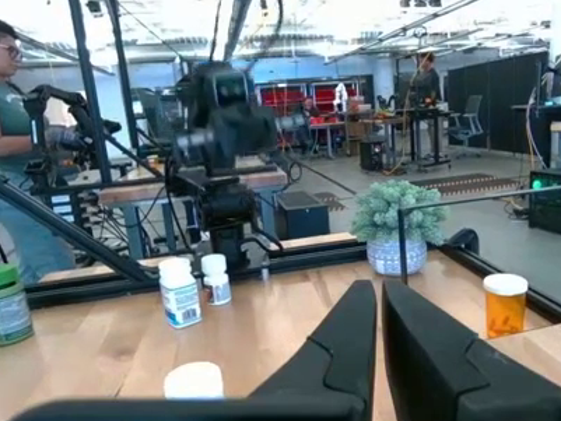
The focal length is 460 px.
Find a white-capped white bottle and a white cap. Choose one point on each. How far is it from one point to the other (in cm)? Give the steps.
White-capped white bottle: pixel (178, 280), depth ~ 58.0 cm
White cap: pixel (193, 382), depth ~ 31.2 cm
Difference across the image ~ 11.3 cm
Depth difference = 58.0 - 31.2 = 26.8 cm
Straight-line distance = sqrt(difference across the image**2 + depth difference**2) = sqrt(11.3**2 + 26.8**2) = 29.1 cm
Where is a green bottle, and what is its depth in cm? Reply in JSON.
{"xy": [0, 293], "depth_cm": 56.6}
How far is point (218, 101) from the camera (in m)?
0.60
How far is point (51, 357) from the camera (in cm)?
53.8
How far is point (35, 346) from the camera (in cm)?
57.1
